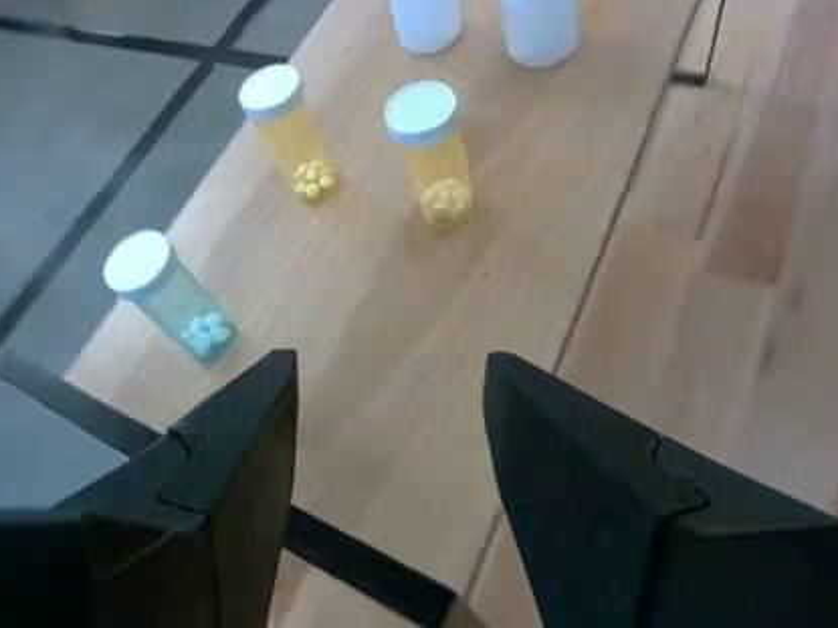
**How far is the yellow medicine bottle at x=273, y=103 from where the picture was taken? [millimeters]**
263mm

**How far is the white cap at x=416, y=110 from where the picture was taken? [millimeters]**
234mm

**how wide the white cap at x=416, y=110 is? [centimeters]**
2.6cm

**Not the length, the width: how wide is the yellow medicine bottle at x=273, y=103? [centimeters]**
2.2cm

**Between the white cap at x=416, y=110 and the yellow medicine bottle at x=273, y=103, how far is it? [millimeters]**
62mm

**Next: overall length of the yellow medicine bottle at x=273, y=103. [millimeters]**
65mm

